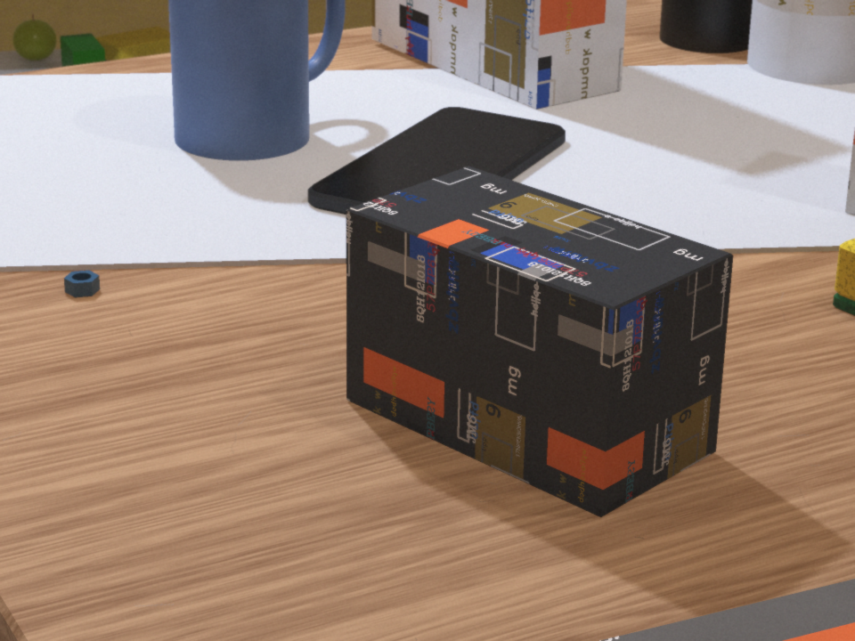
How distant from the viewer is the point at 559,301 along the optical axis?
24.65 inches

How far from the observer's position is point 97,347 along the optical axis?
2.489ft

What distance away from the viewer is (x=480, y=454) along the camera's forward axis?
2.216ft

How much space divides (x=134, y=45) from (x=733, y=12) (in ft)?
6.36

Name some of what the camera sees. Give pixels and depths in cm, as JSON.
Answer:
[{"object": "box", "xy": [537, 334], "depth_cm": 63.8}, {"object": "nut", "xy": [82, 283], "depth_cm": 80.0}]

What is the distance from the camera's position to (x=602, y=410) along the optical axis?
627mm

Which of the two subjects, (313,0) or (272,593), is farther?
(313,0)

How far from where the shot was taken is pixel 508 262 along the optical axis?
2.111 ft

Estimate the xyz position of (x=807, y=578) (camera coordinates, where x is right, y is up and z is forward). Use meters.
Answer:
(0.122, -0.083, 0.611)

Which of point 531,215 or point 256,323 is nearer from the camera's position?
point 531,215

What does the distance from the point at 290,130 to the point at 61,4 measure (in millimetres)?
3827

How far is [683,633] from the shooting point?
561mm

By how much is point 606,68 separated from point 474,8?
8.1 cm

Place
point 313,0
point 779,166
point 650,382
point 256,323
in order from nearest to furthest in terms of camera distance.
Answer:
point 650,382 < point 256,323 < point 779,166 < point 313,0

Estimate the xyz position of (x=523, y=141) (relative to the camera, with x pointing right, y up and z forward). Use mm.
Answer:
(48, 90, 959)

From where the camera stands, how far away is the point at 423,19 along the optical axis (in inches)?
43.28

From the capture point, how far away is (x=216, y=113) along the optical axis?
94.3 centimetres

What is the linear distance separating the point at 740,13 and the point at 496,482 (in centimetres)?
55.5
